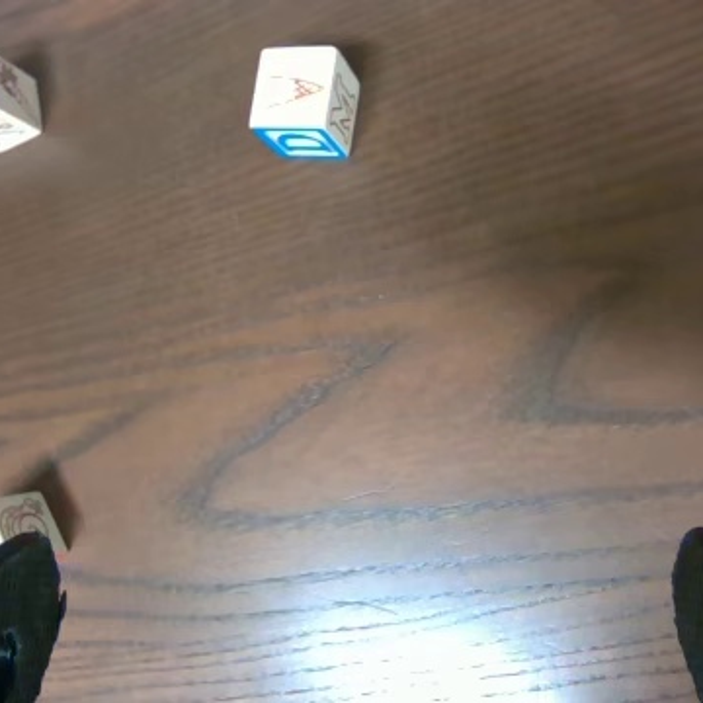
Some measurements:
What width must the gripper clear to close on the white block near column 305, row 106 in inches?
Answer:
About 1.5 in
depth of the white block near column 305, row 106
Give it in inches.
Answer:
About 8.8 in
